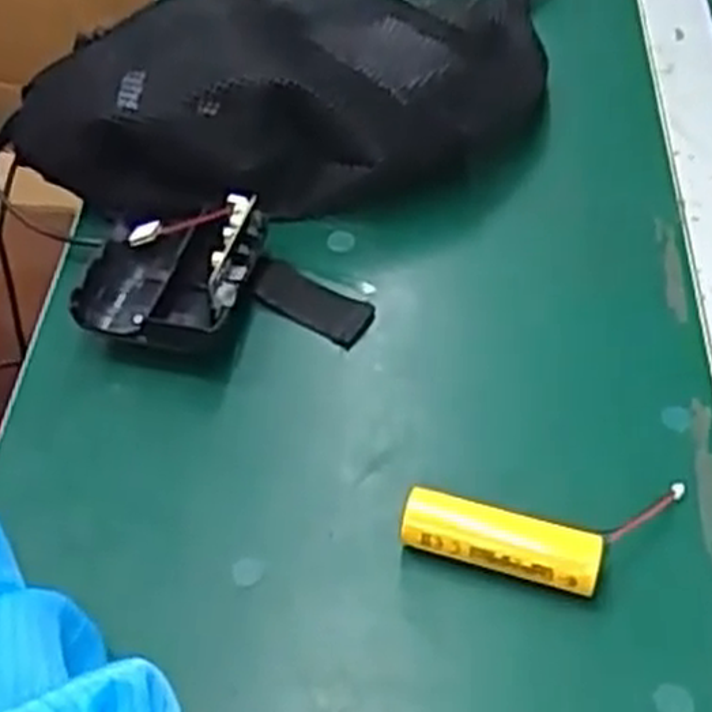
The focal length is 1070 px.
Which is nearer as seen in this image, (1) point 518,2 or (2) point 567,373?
(2) point 567,373

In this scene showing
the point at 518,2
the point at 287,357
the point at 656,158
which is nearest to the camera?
the point at 287,357

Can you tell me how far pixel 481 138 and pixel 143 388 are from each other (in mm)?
207

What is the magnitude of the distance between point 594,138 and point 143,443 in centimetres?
28.5

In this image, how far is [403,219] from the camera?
52.1cm

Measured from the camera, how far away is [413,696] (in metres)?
0.376

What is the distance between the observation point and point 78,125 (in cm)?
50.3

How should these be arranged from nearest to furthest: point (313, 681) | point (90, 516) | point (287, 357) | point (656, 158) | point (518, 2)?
1. point (313, 681)
2. point (90, 516)
3. point (287, 357)
4. point (656, 158)
5. point (518, 2)

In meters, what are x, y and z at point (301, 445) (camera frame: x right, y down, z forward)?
(-0.022, 0.036, 0.440)

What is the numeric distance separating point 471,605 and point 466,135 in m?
0.234

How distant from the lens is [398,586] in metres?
0.403

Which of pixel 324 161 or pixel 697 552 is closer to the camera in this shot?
pixel 697 552

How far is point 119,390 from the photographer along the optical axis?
1.539 feet

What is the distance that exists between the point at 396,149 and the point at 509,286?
0.085 meters

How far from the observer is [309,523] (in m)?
0.419

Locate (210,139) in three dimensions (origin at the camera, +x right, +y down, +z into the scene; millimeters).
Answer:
(-69, -103, 504)

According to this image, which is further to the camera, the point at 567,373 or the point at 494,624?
the point at 567,373

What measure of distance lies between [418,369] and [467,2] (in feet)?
0.852

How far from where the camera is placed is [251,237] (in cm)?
48.1

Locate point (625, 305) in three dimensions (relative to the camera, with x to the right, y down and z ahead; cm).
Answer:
(12.2, -2.3, 48.5)

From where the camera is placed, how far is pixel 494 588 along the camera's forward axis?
404mm

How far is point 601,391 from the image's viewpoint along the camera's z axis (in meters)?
0.456

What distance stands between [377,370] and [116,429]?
11.4 centimetres
